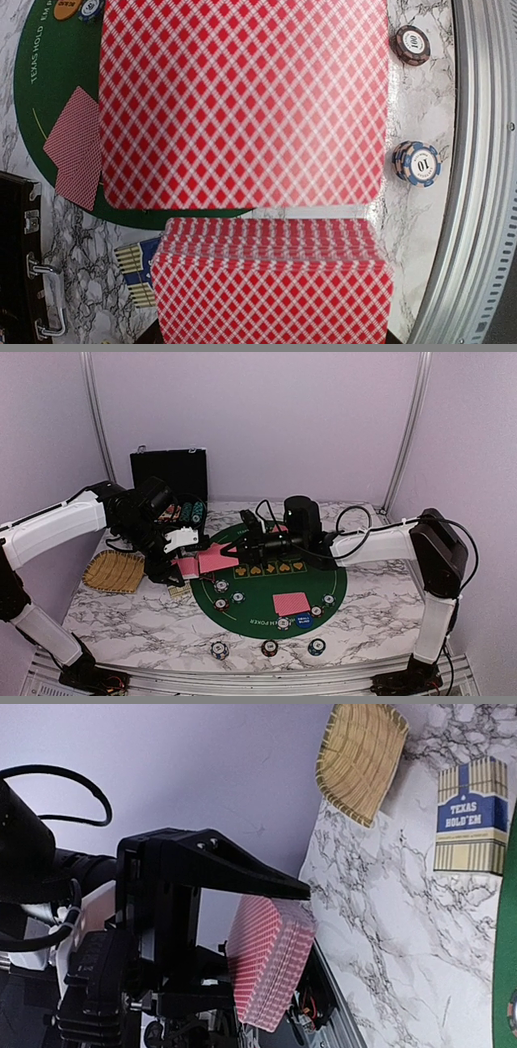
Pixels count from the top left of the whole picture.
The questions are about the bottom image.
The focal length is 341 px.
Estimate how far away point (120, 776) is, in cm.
54.4
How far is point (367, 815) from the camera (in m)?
0.36
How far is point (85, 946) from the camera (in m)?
0.13
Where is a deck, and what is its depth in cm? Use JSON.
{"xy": [270, 961], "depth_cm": 15.4}
